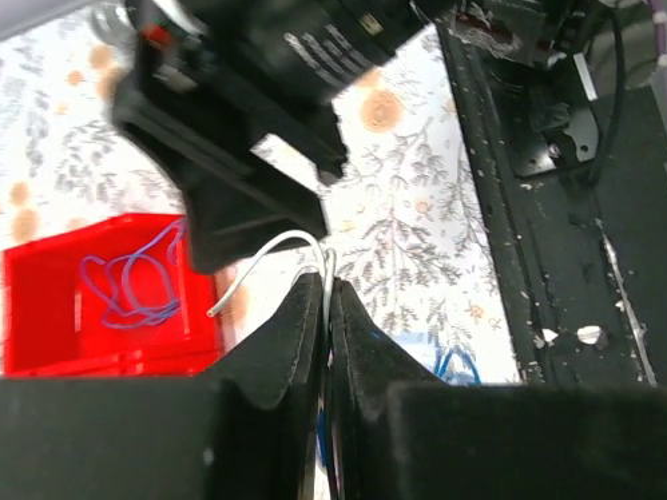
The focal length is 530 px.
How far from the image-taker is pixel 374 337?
98mm

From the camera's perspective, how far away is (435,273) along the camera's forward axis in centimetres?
43.0

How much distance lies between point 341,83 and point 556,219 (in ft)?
0.922

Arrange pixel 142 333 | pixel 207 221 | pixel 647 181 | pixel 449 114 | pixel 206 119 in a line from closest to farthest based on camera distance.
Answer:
1. pixel 206 119
2. pixel 207 221
3. pixel 647 181
4. pixel 449 114
5. pixel 142 333

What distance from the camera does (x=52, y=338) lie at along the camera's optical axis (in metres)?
0.489

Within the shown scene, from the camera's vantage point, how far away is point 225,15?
177 mm

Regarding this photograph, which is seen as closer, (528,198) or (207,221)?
(207,221)

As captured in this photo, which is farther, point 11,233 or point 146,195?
point 11,233

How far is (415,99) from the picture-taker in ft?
1.500

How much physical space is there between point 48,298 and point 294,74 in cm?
41.6

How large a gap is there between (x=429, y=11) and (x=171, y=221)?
329 millimetres

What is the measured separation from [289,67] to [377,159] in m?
0.282

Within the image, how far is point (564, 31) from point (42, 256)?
45.6 cm

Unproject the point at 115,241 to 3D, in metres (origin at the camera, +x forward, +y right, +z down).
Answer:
(0.468, -0.195, -0.008)

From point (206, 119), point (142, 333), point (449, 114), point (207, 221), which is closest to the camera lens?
point (206, 119)

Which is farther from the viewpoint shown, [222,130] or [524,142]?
[524,142]

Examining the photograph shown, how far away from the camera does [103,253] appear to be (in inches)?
19.28

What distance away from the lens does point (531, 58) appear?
33.2 cm

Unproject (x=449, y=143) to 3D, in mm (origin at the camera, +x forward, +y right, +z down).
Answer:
(442, 99, -90)

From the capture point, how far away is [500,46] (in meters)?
0.337

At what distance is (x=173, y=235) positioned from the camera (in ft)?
1.562

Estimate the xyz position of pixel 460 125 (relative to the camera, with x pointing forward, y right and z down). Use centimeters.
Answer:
(44.2, 10.8, -10.7)

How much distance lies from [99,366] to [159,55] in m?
0.321
